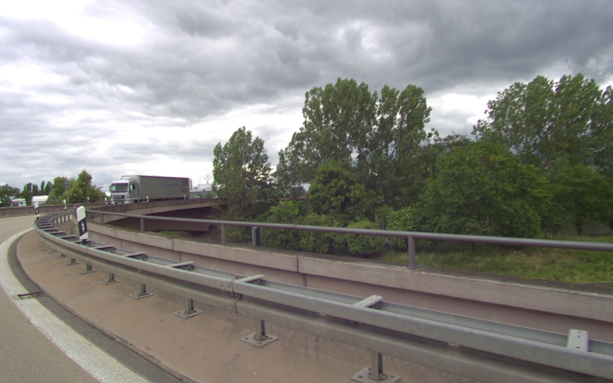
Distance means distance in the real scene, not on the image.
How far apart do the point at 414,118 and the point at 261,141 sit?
79.6 feet

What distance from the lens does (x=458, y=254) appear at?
47283 mm

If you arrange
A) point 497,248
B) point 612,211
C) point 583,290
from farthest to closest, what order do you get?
point 612,211, point 497,248, point 583,290

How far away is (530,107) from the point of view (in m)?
58.6

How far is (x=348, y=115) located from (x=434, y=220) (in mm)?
19582

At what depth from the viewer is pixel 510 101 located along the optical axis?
64247 mm

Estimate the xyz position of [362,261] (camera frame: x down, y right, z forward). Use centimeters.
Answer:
(760, 611, 4604)

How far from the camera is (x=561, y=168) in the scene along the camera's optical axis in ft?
179

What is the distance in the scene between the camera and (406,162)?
185 feet

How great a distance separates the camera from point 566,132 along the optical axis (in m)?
59.3

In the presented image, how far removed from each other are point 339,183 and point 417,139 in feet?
47.2

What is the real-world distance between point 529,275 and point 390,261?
12891 mm

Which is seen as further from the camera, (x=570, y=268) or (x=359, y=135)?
(x=359, y=135)

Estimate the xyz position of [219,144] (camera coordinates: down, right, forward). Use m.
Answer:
(-7.35, -14.22, 65.56)

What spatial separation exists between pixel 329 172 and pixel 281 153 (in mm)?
19566

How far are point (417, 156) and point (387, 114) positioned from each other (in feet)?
25.7

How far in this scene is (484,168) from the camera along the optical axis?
42304 millimetres

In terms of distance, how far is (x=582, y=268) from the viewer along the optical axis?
40.4 meters

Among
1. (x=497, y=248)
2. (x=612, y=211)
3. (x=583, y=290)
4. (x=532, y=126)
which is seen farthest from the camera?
(x=532, y=126)

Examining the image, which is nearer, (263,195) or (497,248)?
(497,248)

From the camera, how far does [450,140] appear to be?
62.3 metres

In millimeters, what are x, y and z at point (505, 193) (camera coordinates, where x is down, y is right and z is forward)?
(208, 21677, 46256)
